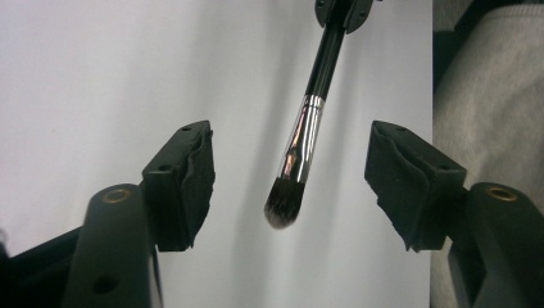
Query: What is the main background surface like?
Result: It is a plain, pale white or light grey surface.
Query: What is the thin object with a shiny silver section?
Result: It is a makeup brush.
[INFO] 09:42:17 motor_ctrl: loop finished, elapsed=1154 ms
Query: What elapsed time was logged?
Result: 1154 ms
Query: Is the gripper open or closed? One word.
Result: Open
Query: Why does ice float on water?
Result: Ice floats because it is less dense than liquid water.
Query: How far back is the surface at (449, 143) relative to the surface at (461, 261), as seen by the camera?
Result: Something like 173 mm.
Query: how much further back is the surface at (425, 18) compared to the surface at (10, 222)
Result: I'd say 48 mm.
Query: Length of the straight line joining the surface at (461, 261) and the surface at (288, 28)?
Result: About 208 mm.
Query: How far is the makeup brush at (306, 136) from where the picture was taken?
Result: Close to 134 mm.
